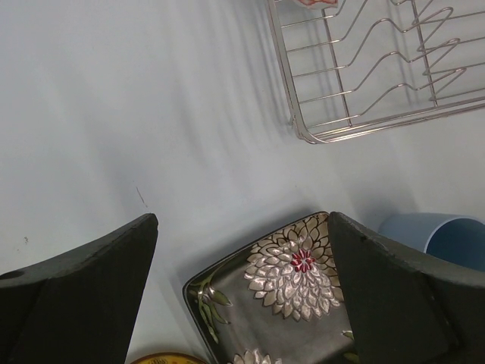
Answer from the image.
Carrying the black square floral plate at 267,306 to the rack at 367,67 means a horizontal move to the right in the frame.
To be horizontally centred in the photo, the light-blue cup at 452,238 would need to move left.
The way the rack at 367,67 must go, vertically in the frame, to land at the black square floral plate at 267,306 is down.
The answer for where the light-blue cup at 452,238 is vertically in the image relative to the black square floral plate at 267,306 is up.
